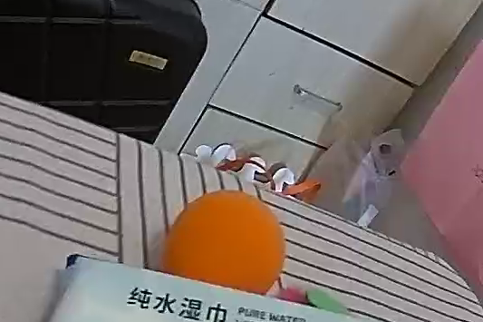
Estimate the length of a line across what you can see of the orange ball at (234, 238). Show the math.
Real size ≈ 3.8 cm
Edges: (172, 225), (284, 250)
Size in the image = √((284 - 172)² + (250 - 225)²) = 115 px
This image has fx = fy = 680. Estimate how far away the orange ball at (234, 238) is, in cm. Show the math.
Depth = focal length × real size / size in the image = 680 × 3.8 / 115 = 22.5 cm
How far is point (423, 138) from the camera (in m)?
0.954
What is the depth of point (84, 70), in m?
0.778
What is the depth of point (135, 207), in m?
0.257
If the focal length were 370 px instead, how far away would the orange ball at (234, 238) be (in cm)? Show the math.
Depth = focal length × real size / size in the image = 370 × 3.8 / 115 = 12.2 cm
